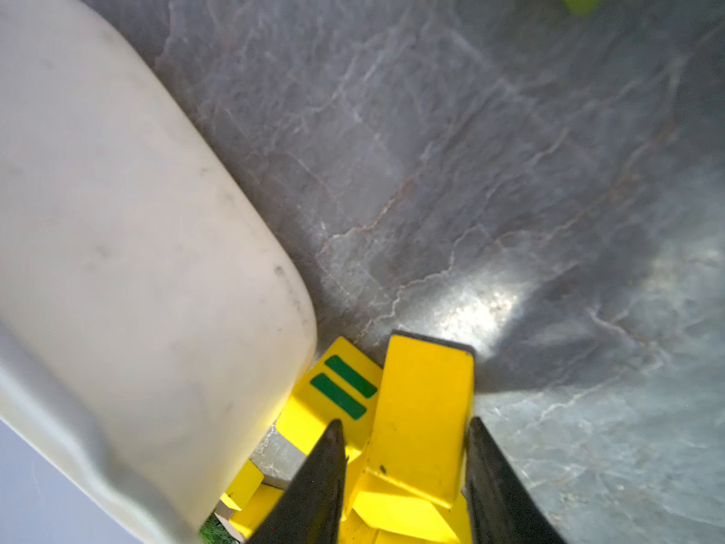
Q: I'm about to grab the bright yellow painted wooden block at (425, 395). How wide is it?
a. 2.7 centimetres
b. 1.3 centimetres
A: a
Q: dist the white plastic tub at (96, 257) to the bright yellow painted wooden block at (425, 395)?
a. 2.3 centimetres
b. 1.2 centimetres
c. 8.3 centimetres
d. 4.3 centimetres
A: c
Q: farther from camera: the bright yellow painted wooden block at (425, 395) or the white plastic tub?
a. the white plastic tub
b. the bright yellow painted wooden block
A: b
